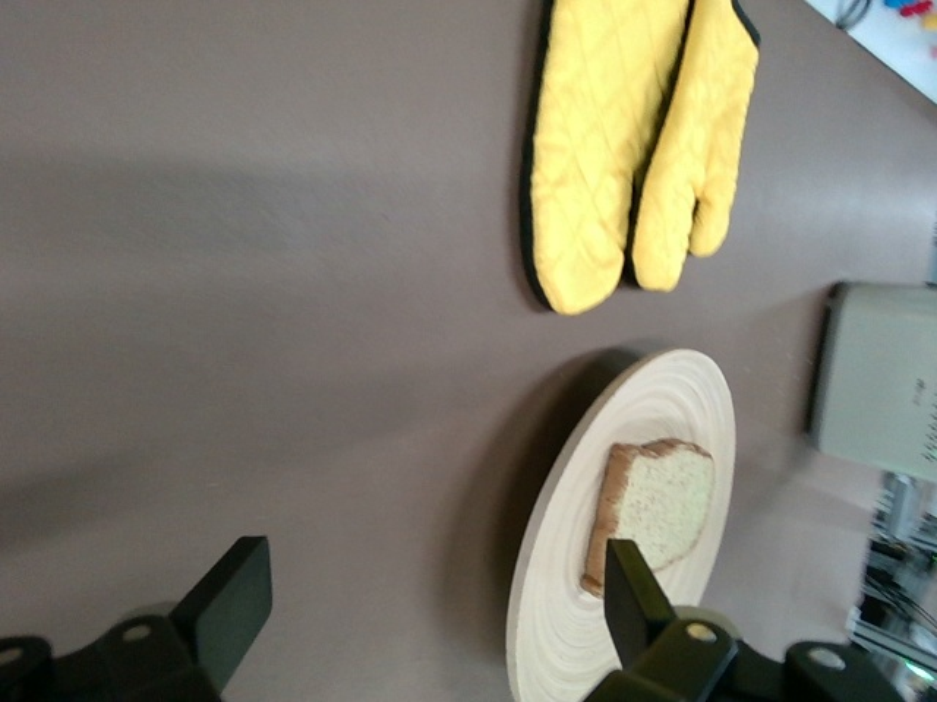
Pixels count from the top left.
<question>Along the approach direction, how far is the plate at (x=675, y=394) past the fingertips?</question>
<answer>0.261 meters</answer>
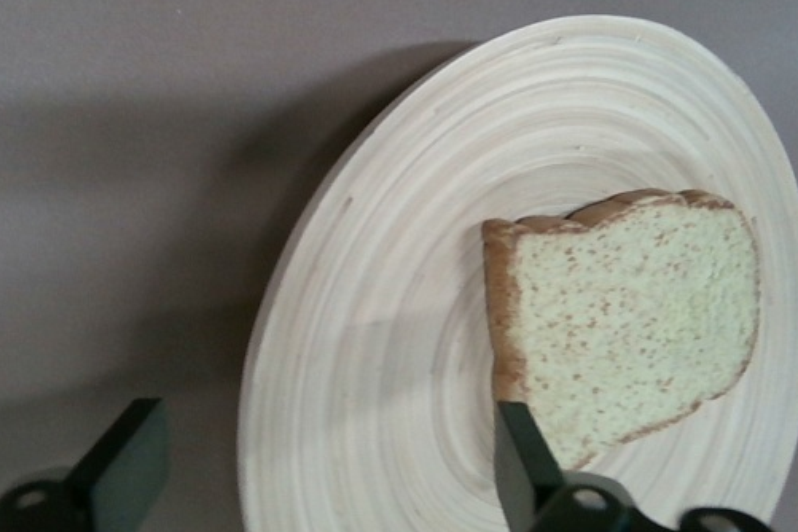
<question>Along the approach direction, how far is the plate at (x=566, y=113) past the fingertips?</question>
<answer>0.098 meters</answer>
